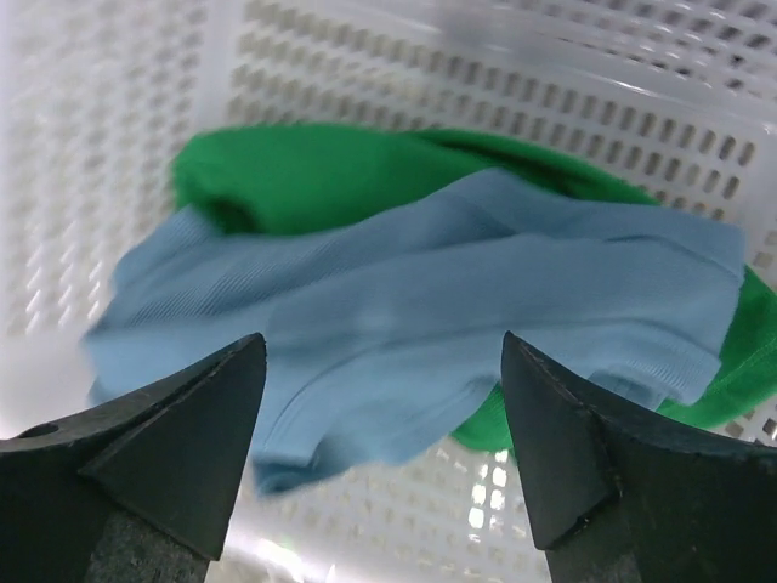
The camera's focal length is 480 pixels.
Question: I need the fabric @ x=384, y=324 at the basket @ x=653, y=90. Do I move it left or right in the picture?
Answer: right

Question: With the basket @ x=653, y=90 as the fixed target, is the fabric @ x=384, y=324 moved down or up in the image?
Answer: up

